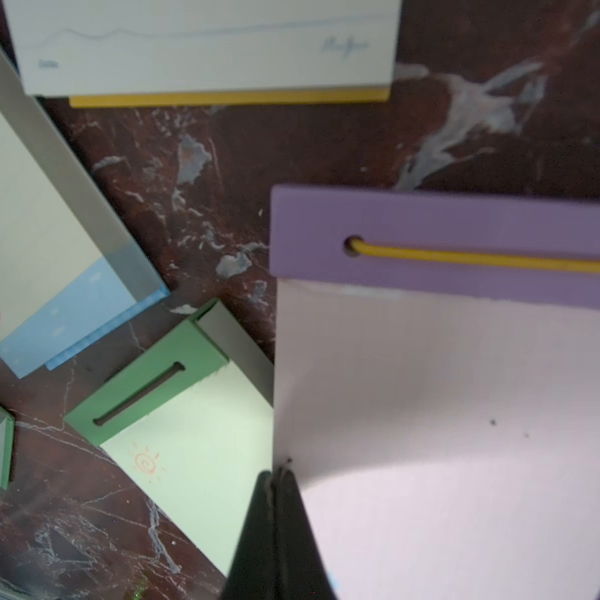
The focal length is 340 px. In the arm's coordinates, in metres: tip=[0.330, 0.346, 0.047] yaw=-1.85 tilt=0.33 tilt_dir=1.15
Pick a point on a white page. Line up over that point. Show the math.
White page: pixel (89, 46)
Going straight down, the gripper lands at: (284, 460)
Gap right in the image: about -0.050 m
Gap up in the image: about 0.103 m
Image right, in the arm's axes = (cos(yaw), sin(yaw)) = (cos(-1.85), sin(-1.85)) = (-0.276, -0.961)
Image up, in the arm's axes = (-sin(yaw), cos(yaw)) = (0.961, -0.276)
Move = gap right * image right + gap up * image up = -0.050 * (-0.276, -0.961) + 0.103 * (0.961, -0.276) = (0.113, 0.020) m
Target = tip + move = (0.330, 0.346) + (0.113, 0.020) = (0.443, 0.366) m
Distance to move = sqrt(0.113^2 + 0.020^2) = 0.115 m
Lined up before moving (within 0.02 m)? 0.115 >= 0.02, so no
